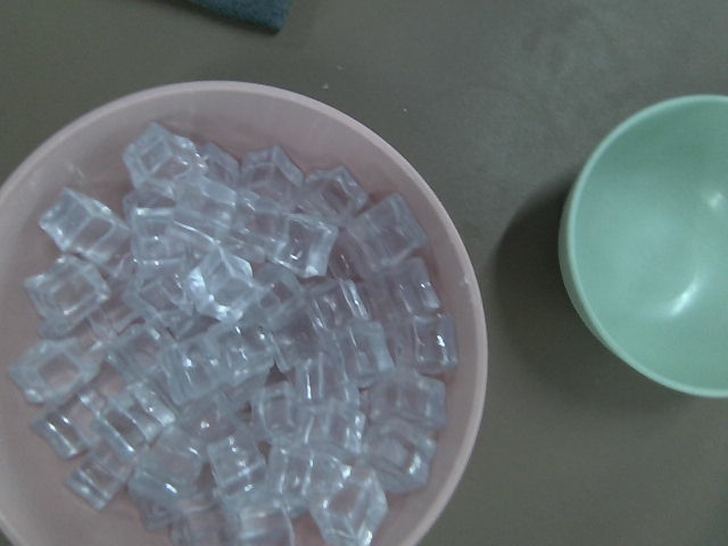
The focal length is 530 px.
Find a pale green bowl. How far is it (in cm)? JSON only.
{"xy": [643, 238], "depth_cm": 28.5}
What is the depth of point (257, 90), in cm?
19.6
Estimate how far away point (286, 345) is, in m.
0.236
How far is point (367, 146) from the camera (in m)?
0.199
